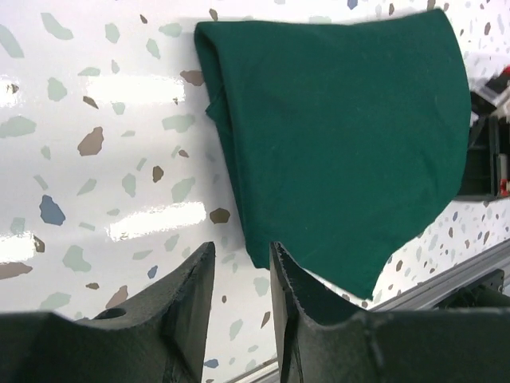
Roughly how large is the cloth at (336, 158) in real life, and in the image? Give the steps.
Physical size ~ 27.5 cm
Opposite edges: (329, 25), (343, 288)
Size in pixels = sqrt((343 - 329)**2 + (288 - 25)**2) = 263 px
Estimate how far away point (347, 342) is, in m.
0.038
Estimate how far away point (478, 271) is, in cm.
54.8
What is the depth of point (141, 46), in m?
0.217
